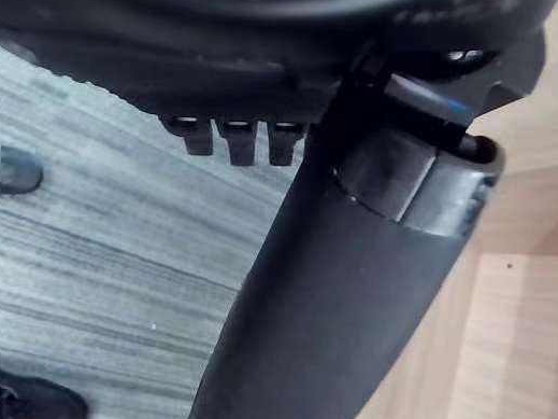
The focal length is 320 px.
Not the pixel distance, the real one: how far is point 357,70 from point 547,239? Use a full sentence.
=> Point 357,70 and point 547,239 are 72.3 cm apart.
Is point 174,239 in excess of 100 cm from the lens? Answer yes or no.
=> No
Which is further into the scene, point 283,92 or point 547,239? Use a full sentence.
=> Of point 283,92 and point 547,239, the one sitting further away is point 547,239.
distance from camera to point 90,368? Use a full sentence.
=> The range from the camera to point 90,368 is 51.7 cm.
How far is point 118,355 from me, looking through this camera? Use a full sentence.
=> In this image, the depth of point 118,355 is roughly 53.4 cm.
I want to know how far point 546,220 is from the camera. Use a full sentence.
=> The depth of point 546,220 is 52.6 cm.
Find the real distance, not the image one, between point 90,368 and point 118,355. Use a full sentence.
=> The vector from point 90,368 to point 118,355 has a length of 4.1 cm.
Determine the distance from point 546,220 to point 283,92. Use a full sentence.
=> The Euclidean distance from point 546,220 to point 283,92 measures 64.6 cm.
